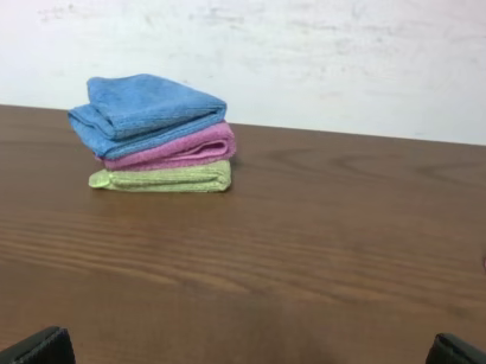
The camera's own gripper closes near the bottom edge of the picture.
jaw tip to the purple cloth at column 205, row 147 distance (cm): 37.6
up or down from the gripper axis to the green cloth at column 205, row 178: down
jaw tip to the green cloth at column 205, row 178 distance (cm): 34.7
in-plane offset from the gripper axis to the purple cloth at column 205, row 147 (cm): 4.9 left and 5.7 down
